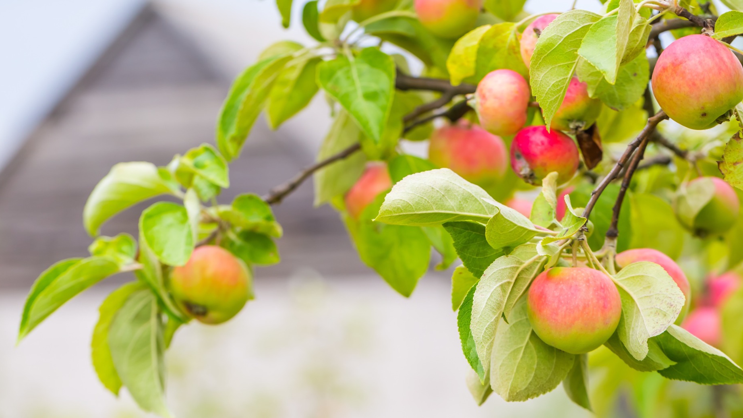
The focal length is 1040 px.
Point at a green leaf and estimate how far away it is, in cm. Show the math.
Pixel: (140, 350)
Edge pixels: (132, 293), (148, 411)
Span in pixels = sqrt((148 - 132)^2 + (411 - 293)^2) = 119 px
Physical span ≈ 7.7 cm
Depth = focal length * physical span / span in pixels = 1040 * 7.7 / 119 = 67.3 cm
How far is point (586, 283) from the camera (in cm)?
51.8
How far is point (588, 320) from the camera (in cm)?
51.3
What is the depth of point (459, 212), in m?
0.521
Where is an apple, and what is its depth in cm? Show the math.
Pixel: (574, 308)
Edge pixels: (528, 298), (619, 318)
Span in pixels = sqrt((619 - 528)^2 + (318 - 298)^2) = 93 px
Physical span ≈ 4.6 cm
Depth = focal length * physical span / span in pixels = 1040 * 4.6 / 93 = 51.4 cm
